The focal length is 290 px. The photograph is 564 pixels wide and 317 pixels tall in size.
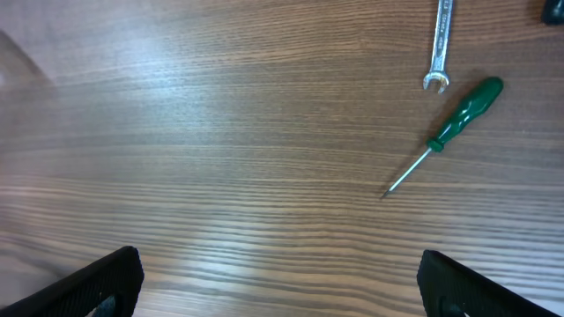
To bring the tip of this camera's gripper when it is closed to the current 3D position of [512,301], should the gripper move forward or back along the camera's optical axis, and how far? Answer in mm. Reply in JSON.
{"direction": "back", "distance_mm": 34}

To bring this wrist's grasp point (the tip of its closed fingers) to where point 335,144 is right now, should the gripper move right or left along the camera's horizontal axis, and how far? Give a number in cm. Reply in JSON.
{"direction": "right", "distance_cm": 5.5}

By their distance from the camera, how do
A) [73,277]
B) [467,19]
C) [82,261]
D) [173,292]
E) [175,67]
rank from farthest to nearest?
[82,261] → [173,292] → [175,67] → [467,19] → [73,277]

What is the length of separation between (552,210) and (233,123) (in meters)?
0.300

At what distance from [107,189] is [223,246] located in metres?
0.167

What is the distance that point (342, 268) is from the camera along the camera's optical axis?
29.9cm

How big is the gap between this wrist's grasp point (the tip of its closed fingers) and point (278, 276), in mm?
245

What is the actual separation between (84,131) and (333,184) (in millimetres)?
313

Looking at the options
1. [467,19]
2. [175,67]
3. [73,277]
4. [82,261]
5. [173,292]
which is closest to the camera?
[73,277]

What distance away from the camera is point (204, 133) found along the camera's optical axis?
31.4cm

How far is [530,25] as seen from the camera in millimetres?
227

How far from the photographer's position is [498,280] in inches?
10.33

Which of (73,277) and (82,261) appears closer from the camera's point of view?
(73,277)

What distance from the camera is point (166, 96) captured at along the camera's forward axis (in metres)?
0.319

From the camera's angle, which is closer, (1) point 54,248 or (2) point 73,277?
(2) point 73,277

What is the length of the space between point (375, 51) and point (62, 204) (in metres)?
0.434

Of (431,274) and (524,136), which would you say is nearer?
(431,274)

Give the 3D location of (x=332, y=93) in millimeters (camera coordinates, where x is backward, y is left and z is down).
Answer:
(-273, -51, -61)

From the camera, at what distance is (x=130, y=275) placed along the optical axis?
3.48 inches

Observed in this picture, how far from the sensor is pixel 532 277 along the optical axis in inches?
10.04

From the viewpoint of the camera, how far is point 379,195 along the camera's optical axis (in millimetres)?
278

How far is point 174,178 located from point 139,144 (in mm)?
59

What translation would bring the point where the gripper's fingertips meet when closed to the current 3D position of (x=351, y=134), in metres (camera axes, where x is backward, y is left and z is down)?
(-0.180, -0.069, -0.057)

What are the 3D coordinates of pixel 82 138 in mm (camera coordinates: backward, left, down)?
(-359, 249, -24)

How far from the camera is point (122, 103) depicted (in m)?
0.335

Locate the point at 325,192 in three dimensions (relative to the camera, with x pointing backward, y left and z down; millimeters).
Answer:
(-290, -47, 35)

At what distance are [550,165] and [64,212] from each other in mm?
545
